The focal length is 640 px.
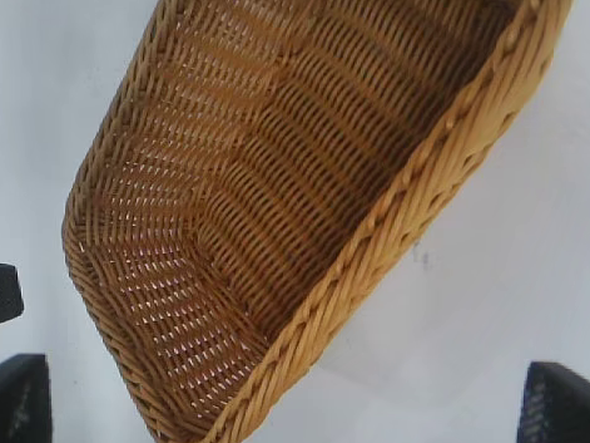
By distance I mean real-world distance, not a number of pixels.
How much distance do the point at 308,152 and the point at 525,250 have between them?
0.133 meters

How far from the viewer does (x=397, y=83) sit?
1.087 feet

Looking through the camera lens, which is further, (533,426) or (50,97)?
(50,97)

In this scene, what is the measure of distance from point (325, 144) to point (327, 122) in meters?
0.013

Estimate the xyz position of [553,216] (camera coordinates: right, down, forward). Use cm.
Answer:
(11.1, -0.2, 28.0)

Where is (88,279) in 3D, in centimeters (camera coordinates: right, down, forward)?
(-11.8, 3.3, 36.6)

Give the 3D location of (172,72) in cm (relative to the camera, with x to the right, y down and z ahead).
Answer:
(-7.1, -8.6, 37.1)

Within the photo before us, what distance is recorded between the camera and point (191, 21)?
0.339m

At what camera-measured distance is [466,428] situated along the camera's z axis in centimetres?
29.8

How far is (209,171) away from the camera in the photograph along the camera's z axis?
1.328 ft

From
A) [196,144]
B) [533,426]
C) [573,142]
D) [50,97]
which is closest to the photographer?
[533,426]

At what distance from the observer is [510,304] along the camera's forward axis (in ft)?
0.951

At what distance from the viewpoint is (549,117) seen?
28.3cm

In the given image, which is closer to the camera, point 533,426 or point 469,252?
point 533,426

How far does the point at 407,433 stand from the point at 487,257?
0.319 feet

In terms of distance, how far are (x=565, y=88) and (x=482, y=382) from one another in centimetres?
13.4

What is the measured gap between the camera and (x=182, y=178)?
1.319 feet

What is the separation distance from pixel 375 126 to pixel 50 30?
1.167 feet

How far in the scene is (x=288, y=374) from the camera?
0.896 ft

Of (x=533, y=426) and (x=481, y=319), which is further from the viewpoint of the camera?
(x=481, y=319)

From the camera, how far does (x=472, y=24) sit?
0.306 meters

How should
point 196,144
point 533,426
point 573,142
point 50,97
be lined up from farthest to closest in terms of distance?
point 50,97 → point 196,144 → point 573,142 → point 533,426

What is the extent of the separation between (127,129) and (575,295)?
9.76 inches
